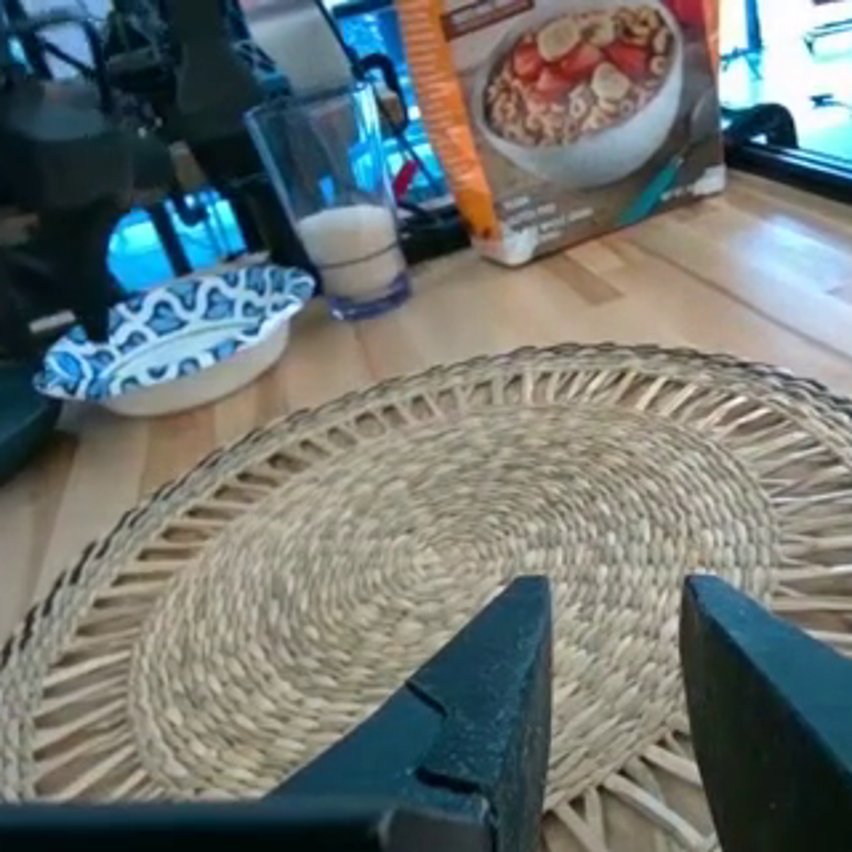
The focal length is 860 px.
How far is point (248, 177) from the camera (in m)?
0.62
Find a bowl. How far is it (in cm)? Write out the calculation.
Location: (203, 368)
Endpoints: (40, 392), (303, 304)
Apparent span = sqrt((303 - 40)^2 + (392 - 304)^2) = 277 px
True span: about 16.8 cm
Distance = focal length * true span / apparent span = 860 * 16.8 / 277 = 52.2 cm
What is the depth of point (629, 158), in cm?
62.8
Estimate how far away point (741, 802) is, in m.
0.08
